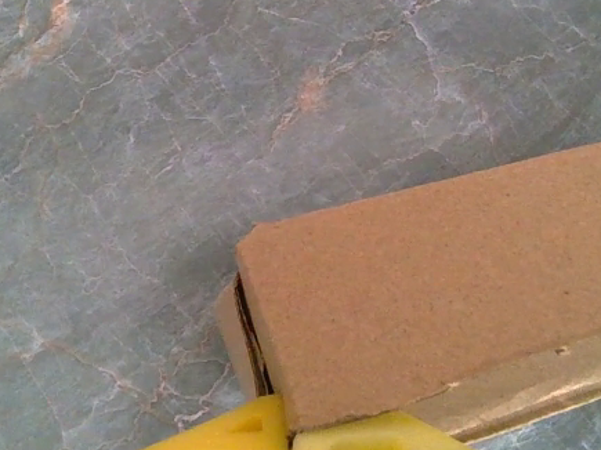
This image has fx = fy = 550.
- depth of the surface at (462, 374): 8.5 centimetres
- Euclidean the surface at (376, 24)–the surface at (188, 145): 10.5 centimetres
- range to the surface at (268, 298): 9.2 centimetres
- the surface at (376, 24) distance to camera: 25.3 centimetres
- estimated depth of the surface at (93, 315): 22.2 centimetres
